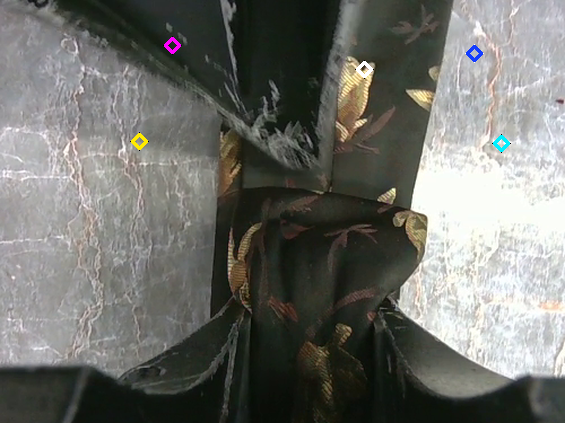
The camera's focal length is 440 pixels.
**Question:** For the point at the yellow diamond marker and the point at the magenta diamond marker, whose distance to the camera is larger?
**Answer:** point at the yellow diamond marker

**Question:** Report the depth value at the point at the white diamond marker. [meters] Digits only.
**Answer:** 0.147

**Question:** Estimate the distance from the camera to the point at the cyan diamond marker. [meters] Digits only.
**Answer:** 0.161

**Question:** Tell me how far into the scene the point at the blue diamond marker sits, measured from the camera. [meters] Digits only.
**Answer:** 0.163

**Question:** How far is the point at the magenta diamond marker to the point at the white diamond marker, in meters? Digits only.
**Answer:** 0.069

